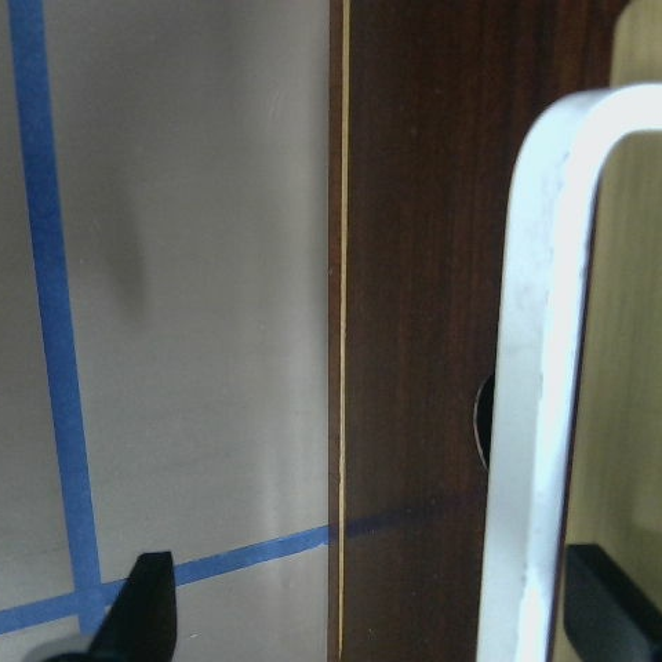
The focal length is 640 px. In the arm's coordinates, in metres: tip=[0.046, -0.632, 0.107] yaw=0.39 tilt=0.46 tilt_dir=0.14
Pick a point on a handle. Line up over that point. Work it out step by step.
Handle: at (539, 388)
Going straight down, the gripper lands at: (223, 419)
Offset right in the image ≈ 0.011 m
Offset up in the image ≈ 0.056 m
Image right, in the arm's axes = (cos(yaw), sin(yaw)) = (cos(0.39), sin(0.39)) = (0.925, 0.380)
Image up, in the arm's axes = (-sin(yaw), cos(yaw)) = (-0.380, 0.925)
Move = offset right × image right + offset up × image up = 0.011 × (0.925, 0.380) + 0.056 × (-0.380, 0.925) = (-0.011, 0.056) m
New position = tip + move = (0.046, -0.632) + (-0.011, 0.056) = (0.035, -0.576) m
Length of the move = √((-0.011)² + 0.056²) = 0.057 m
Lined up already (within 0.02 m)? 0.057 ≥ 0.02, so no
